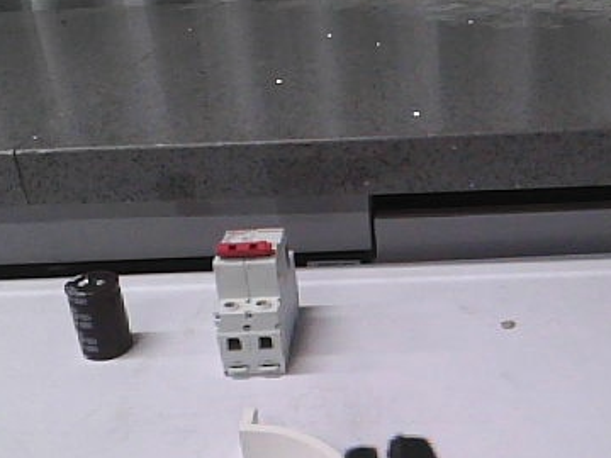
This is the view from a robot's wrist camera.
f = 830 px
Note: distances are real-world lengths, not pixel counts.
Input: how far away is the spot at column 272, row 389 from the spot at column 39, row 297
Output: 21.5cm.
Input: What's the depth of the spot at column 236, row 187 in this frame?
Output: 56.3cm.
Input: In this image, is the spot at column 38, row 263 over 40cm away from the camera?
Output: Yes.
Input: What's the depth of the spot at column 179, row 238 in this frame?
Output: 59.6cm.
